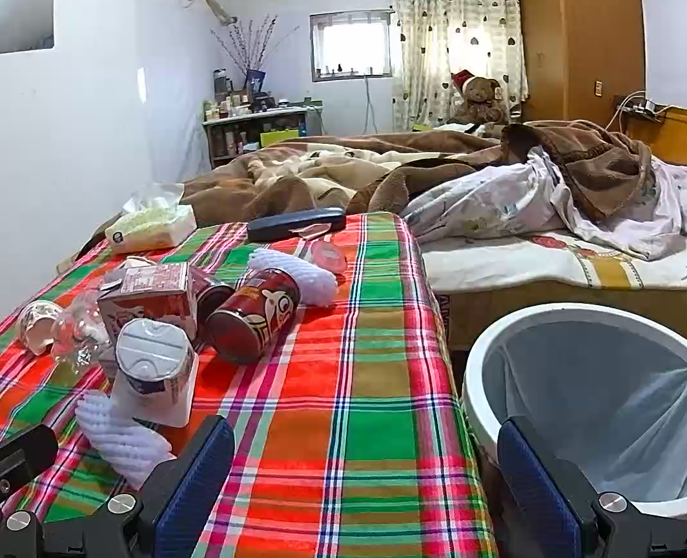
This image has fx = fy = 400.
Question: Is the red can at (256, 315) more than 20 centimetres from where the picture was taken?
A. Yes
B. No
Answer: A. Yes

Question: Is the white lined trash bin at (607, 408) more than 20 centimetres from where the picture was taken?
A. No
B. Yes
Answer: B. Yes

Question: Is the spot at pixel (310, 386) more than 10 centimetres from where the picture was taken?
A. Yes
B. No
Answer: A. Yes

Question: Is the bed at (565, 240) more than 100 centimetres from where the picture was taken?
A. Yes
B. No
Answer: B. No

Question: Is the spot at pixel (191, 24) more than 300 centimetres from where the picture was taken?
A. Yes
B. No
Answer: B. No

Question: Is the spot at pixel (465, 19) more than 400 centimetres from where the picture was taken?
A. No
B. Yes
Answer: A. No

